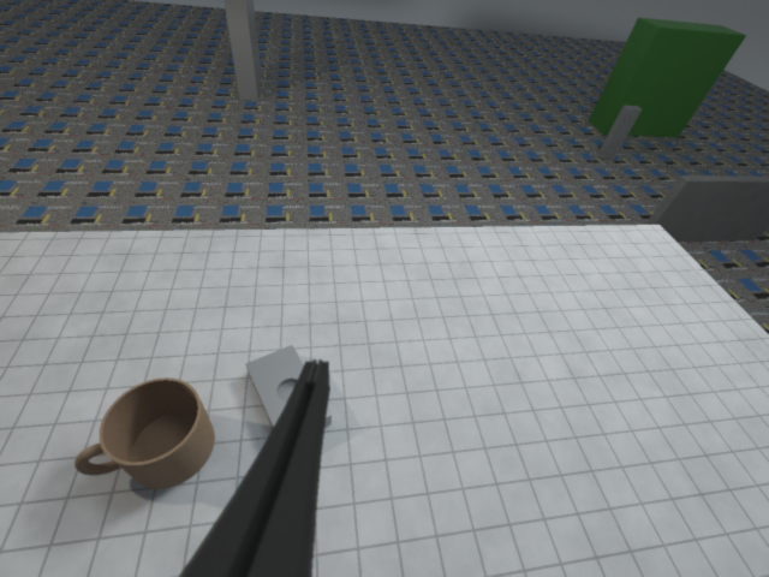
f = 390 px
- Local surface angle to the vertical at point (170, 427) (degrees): 90
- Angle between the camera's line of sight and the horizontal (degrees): 46
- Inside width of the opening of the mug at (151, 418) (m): 0.08
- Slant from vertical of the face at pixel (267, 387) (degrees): 90
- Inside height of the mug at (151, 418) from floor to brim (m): 0.07
